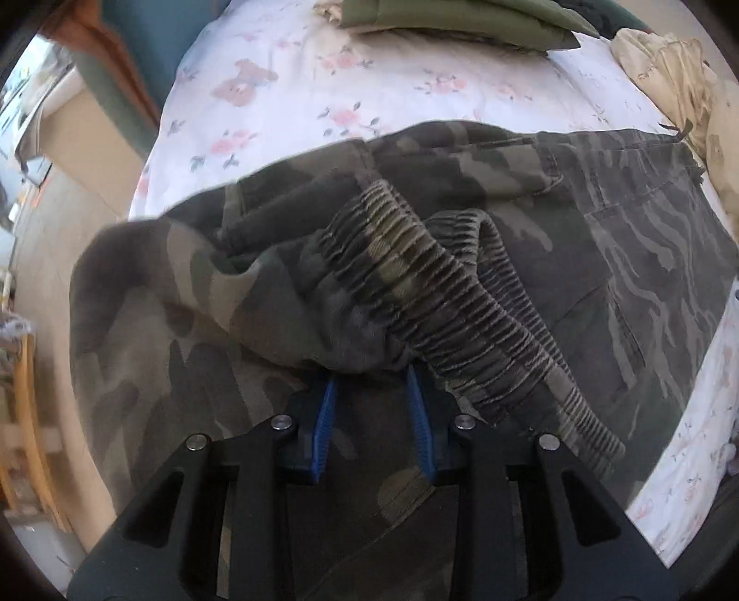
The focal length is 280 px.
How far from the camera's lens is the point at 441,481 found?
0.210 ft

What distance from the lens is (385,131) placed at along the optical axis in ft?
0.576

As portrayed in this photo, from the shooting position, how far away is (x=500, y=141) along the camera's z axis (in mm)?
163

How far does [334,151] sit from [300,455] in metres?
0.146

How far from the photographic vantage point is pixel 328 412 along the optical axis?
91mm

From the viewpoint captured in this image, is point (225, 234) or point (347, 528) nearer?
point (347, 528)

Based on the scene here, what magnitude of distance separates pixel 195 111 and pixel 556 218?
30.0cm

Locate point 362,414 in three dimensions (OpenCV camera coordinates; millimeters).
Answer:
(-3, 48, 111)

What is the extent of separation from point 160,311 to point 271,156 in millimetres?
122

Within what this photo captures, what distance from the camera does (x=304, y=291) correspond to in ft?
0.356

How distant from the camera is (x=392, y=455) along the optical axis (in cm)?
10.7

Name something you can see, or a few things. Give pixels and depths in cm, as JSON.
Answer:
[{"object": "white floral bed sheet", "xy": [323, 83], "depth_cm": 18.9}, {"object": "camouflage pants", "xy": [531, 222], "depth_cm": 15.8}]

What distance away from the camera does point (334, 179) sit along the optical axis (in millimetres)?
133

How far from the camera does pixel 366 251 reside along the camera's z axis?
10.4cm

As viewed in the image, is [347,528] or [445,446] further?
[347,528]

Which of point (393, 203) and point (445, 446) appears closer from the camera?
point (445, 446)

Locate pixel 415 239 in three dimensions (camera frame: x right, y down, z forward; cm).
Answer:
(1.6, -2.1, 9.9)

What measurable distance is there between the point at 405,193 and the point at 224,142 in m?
0.141
